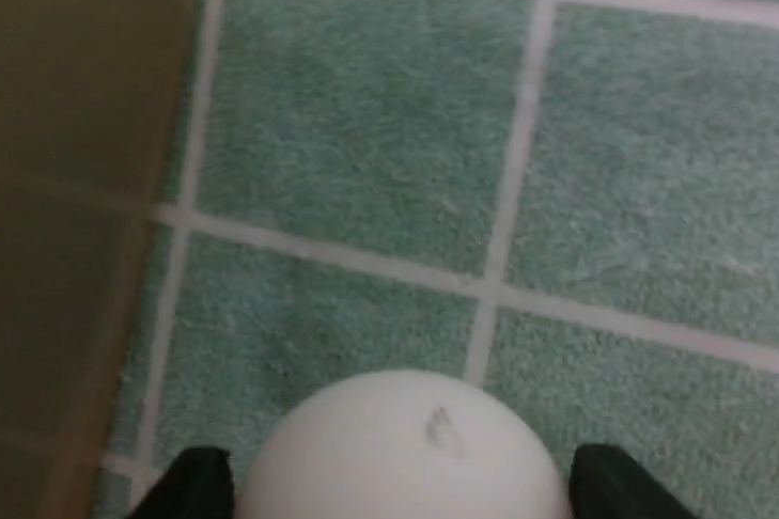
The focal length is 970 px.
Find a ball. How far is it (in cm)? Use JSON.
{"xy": [405, 518], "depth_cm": 9.5}
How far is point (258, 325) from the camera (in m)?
0.14
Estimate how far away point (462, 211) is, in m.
0.13
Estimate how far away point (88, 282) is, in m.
0.13
